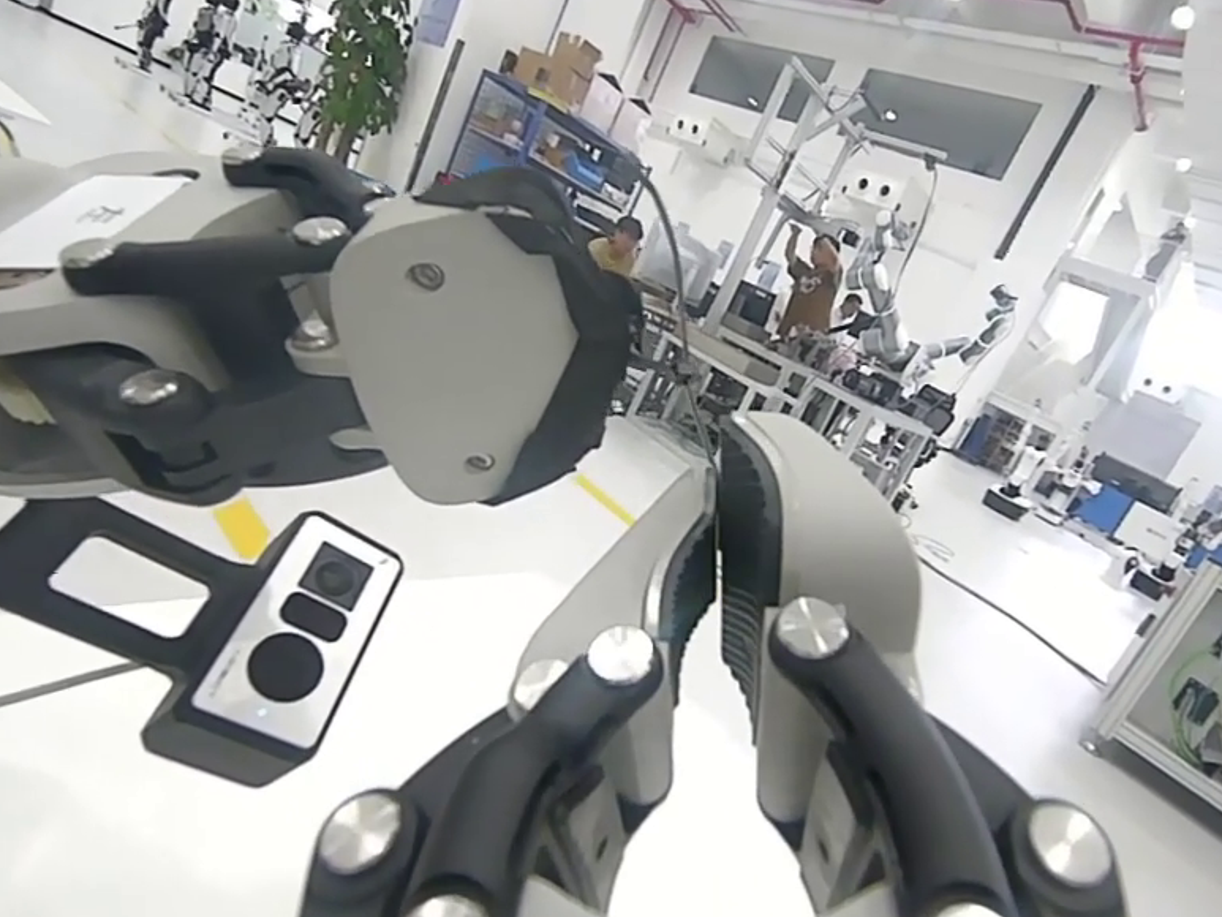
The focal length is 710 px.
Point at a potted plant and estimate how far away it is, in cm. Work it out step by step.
Pixel: (369, 41)
Opposite edges: (326, 58), (404, 71)
Size in pixels = sqrt((404 - 326)^2 + (71 - 58)^2) = 79 px
Physical size: about 53.2 cm
Distance = focal length * physical size / size in pixels = 710 * 53.2 / 79 = 478.1 cm
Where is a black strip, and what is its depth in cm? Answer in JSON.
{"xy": [1085, 98], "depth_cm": 634.5}
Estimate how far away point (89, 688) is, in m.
0.404
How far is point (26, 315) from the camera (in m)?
0.111
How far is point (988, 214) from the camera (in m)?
6.659
